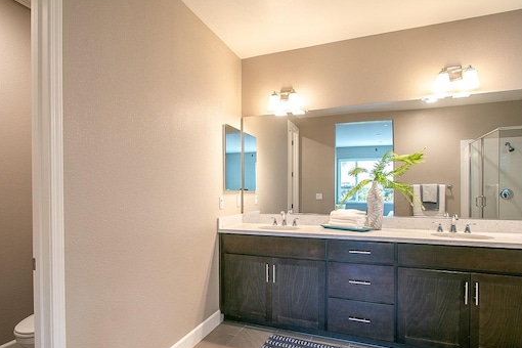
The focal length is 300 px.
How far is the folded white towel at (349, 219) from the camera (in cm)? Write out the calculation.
Edge pixels: (329, 215), (366, 220)
True size ~ 32.9 cm
Size in pixels = sqrt((366 - 329)**2 + (220 - 215)**2) = 37 px
Depth = focal length * true size / size in pixels = 300 * 32.9 / 37 = 266.8 cm
